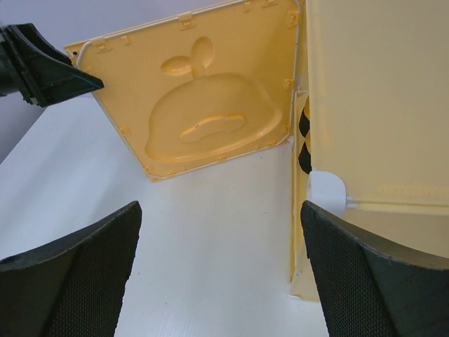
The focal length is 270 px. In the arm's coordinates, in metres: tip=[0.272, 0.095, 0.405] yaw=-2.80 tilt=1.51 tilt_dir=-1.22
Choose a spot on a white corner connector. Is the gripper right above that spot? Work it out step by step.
White corner connector: pixel (328, 192)
Going straight down, the gripper lands at: (258, 320)
Error right in the image ≈ 0.068 m
Error up in the image ≈ 0.024 m
Image right, in the arm's axes = (cos(yaw), sin(yaw)) = (cos(-2.80), sin(-2.80)) = (-0.942, -0.335)
Image up, in the arm's axes = (-sin(yaw), cos(yaw)) = (0.335, -0.942)
Move = error right × image right + error up × image up = 0.068 × (-0.942, -0.335) + 0.024 × (0.335, -0.942) = (-0.056, -0.045) m
Target = tip + move = (0.272, 0.095) + (-0.056, -0.045) = (0.216, 0.050) m
Distance to move = √((-0.056)² + (-0.045)²) = 0.072 m
Lined up (within 0.02 m)? 0.072 ≥ 0.02, so no
